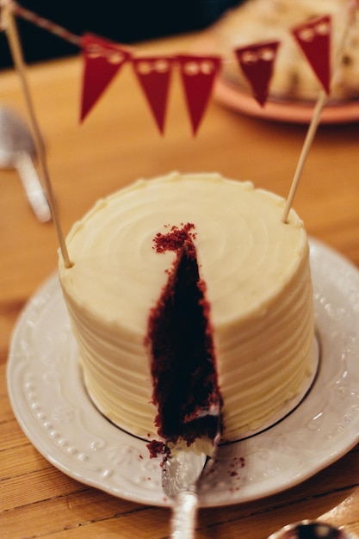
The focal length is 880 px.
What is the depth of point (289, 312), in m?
0.521
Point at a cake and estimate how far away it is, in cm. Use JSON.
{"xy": [190, 306], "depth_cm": 54.1}
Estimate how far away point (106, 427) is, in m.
0.552
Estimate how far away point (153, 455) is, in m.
0.527
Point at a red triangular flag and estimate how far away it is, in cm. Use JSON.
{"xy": [99, 68], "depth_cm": 53.5}
